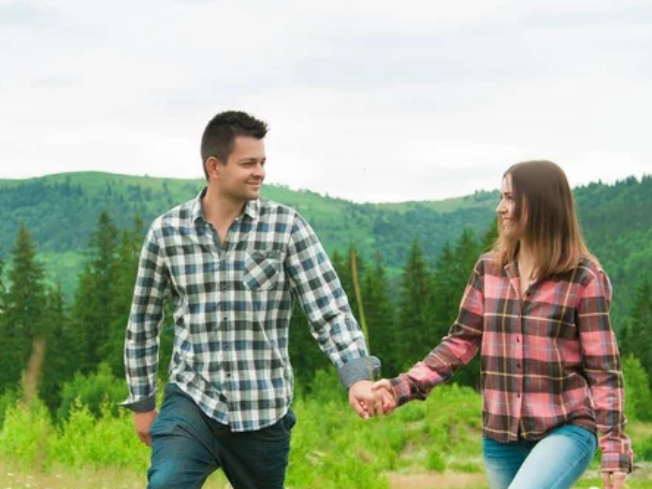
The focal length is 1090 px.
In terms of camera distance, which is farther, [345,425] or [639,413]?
[639,413]

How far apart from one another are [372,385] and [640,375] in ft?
173

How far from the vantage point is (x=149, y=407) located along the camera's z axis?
17.2 feet

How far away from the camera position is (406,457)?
33.0 metres

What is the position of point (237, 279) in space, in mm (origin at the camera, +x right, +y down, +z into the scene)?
(-402, 159, 4912)

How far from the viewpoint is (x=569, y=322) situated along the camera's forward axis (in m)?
4.54

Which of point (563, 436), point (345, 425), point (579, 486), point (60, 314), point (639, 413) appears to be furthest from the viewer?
point (60, 314)

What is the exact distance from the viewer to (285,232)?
5.08 meters

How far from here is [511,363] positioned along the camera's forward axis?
456 centimetres

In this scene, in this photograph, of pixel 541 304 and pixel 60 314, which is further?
pixel 60 314

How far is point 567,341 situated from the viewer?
15.0 feet

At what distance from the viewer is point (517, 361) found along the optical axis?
4.55 metres

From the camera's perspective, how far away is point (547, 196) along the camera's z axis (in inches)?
181

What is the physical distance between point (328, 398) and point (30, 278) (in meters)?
27.1

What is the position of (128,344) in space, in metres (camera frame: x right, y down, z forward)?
(-0.97, 0.49, 5.32)

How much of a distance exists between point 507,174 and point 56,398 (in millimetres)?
63919

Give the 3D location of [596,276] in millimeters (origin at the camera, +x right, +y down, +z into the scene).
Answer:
(1124, 134, 4528)

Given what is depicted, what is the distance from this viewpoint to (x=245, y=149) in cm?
500

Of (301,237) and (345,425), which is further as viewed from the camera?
(345,425)

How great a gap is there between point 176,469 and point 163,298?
1011 mm

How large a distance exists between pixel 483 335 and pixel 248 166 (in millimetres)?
1317

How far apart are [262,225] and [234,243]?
166 millimetres

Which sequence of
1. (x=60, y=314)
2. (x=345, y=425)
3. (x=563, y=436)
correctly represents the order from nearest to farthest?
(x=563, y=436), (x=345, y=425), (x=60, y=314)
